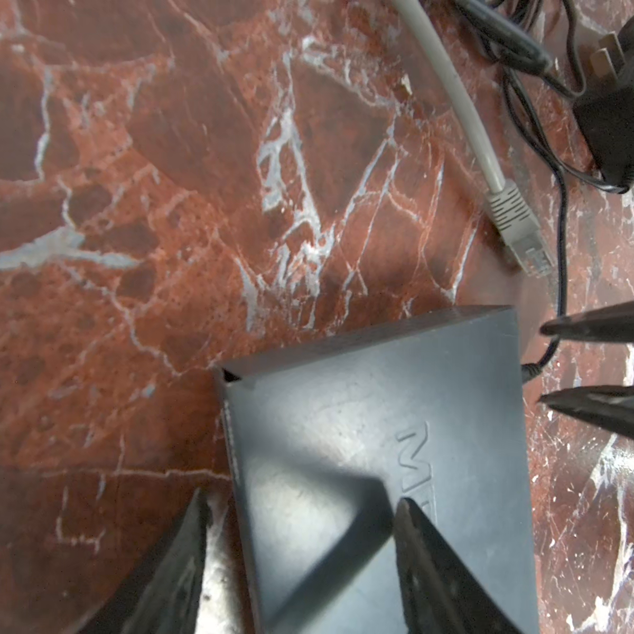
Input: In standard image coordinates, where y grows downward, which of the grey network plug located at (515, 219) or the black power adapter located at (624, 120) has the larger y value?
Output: the grey network plug
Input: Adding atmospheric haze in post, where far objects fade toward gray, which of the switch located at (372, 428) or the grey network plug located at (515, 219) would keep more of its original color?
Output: the switch
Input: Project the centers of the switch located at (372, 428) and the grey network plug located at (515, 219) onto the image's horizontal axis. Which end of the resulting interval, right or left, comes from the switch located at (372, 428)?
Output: left
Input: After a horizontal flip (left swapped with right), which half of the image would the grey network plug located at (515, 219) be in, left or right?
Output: left
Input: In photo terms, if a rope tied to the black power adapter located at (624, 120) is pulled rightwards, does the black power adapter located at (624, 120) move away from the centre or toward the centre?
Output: away from the centre
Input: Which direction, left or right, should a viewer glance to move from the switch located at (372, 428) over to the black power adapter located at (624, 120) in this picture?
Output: right
